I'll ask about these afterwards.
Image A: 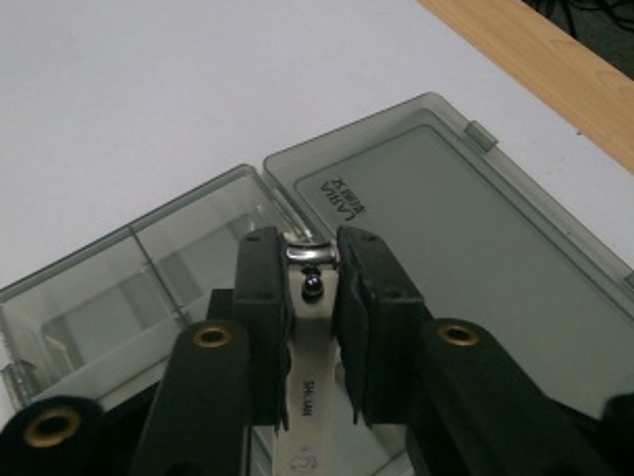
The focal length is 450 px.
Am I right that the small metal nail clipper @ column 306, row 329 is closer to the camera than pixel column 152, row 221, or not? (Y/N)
Y
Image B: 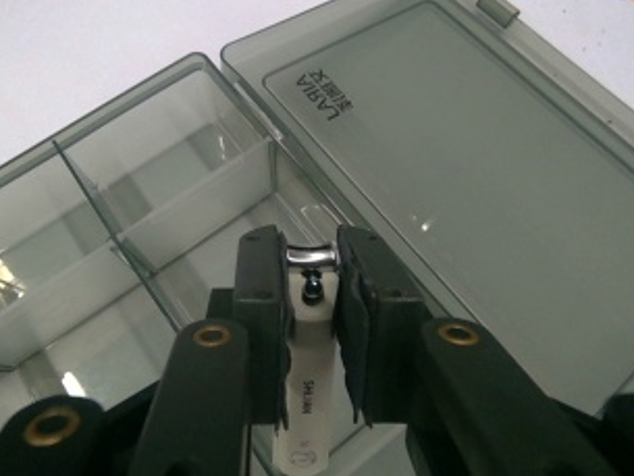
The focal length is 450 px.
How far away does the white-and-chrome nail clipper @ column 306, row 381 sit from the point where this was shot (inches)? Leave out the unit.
3.6
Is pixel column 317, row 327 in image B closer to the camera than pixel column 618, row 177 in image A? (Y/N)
Y
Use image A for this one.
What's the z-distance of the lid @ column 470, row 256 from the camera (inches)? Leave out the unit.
9.8
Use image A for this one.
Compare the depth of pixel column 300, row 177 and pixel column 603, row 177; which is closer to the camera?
pixel column 300, row 177
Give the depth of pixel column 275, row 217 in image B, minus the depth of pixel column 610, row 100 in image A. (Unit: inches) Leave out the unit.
-6.2
